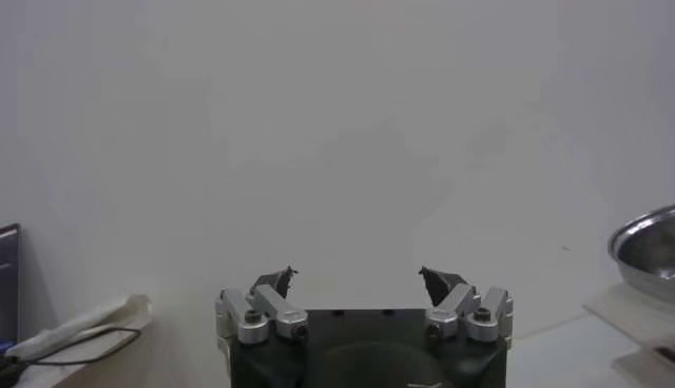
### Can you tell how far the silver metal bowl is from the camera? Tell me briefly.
Close to 36.3 cm.

